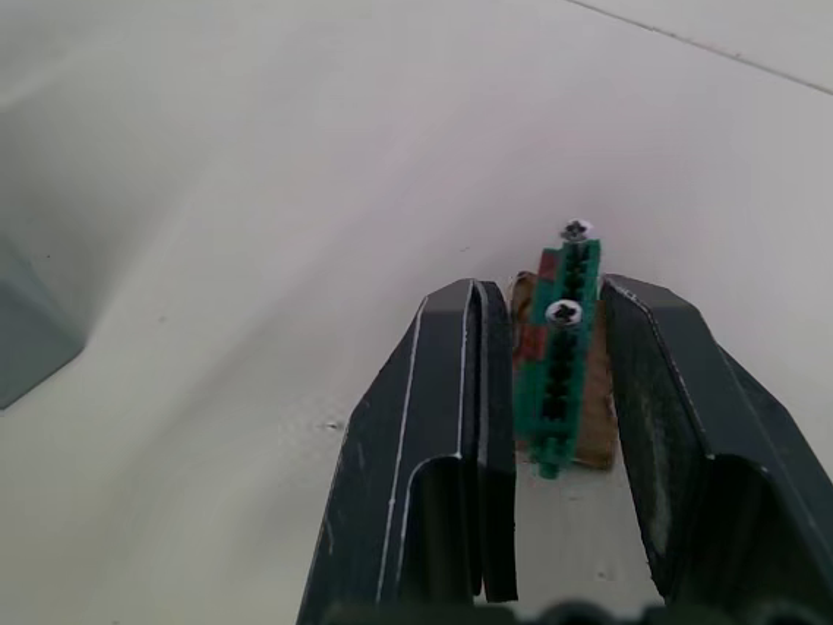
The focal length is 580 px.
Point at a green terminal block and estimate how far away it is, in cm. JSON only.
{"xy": [558, 334], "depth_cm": 9.9}
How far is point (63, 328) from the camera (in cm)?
12.0
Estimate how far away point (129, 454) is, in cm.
11.8
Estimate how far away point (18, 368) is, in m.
0.115
